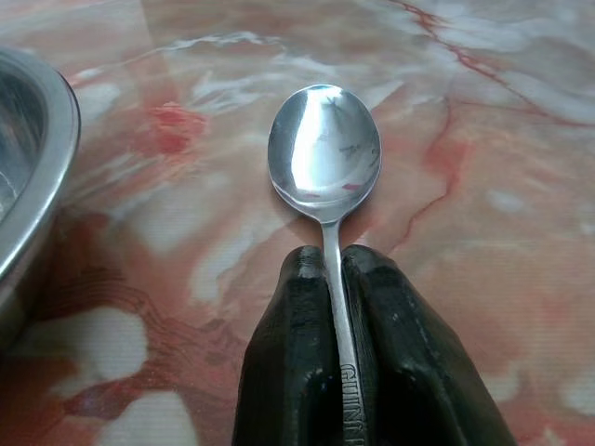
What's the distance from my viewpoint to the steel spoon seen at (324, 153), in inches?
5.1

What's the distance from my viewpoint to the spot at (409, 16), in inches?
10.2

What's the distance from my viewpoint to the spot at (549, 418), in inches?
3.4

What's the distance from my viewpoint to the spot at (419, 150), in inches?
6.0

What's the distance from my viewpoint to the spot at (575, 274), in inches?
4.4

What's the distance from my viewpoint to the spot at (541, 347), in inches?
3.8

